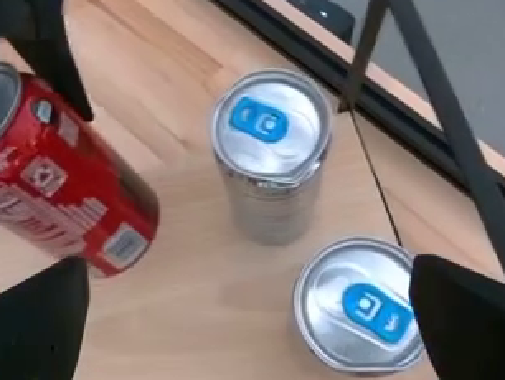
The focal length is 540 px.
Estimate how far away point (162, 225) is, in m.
0.367
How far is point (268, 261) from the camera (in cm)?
34.8
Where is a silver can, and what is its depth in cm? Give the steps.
Position in the image: (353, 314)
Opposite edges: (347, 238), (364, 374)
Size in pixels = sqrt((364 - 347)^2 + (374 - 238)^2) = 137 px
Real size: about 5.1 cm
Distance = focal length * real size / size in pixels = 540 * 5.1 / 137 = 20.1 cm
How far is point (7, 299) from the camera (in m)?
0.084
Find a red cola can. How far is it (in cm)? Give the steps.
Position in the image: (23, 161)
Opposite edges: (1, 222), (89, 125)
Size in pixels = sqrt((89 - 1)^2 + (222 - 125)^2) = 131 px
Real size: about 6.1 cm
Distance = focal length * real size / size in pixels = 540 * 6.1 / 131 = 25.1 cm
